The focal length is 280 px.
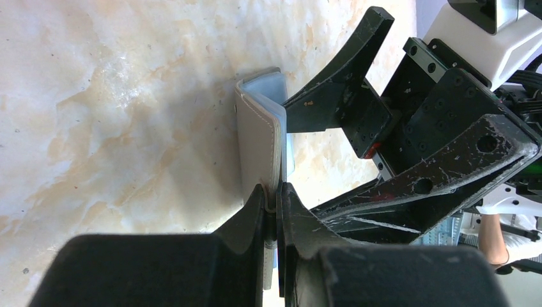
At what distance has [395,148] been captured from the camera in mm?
199

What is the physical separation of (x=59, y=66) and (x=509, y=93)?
0.872ft

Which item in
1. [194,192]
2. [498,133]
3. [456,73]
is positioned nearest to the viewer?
[498,133]

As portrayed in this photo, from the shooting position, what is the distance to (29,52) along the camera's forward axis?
121 mm

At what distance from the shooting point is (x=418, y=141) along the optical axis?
0.176 m

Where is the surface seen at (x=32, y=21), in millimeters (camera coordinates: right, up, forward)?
(-107, 58, 120)

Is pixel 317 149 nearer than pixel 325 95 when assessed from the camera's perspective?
No

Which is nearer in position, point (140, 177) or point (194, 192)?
point (140, 177)

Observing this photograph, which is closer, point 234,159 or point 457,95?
point 457,95

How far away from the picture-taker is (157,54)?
0.541 feet

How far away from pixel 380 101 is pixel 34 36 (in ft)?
0.659

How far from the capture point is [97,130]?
5.70 inches

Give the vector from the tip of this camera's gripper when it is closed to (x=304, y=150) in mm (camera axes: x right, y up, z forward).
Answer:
(32, 22, 153)

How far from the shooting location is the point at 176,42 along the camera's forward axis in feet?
0.569

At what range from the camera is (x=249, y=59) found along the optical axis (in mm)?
224

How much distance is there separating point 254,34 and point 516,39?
0.553 ft

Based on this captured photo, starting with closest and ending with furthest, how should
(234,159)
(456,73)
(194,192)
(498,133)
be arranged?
1. (498,133)
2. (456,73)
3. (194,192)
4. (234,159)

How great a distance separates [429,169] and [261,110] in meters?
0.091

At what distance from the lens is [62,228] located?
5.40 inches

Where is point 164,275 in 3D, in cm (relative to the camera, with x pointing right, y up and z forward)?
(-1.3, -1.5, 3.3)

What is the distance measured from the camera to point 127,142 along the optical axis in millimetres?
157

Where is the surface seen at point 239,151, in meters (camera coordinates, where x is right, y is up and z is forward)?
(-0.029, 0.002, 0.218)

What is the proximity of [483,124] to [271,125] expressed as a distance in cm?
9.6

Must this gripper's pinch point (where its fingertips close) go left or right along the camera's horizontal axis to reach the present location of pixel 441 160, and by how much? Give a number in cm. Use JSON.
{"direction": "right", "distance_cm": 8.3}

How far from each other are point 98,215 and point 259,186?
9.1 centimetres

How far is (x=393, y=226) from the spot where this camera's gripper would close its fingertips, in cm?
8.1

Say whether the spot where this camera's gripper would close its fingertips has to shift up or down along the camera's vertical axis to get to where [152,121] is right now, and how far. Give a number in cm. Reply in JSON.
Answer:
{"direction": "up", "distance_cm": 3.9}
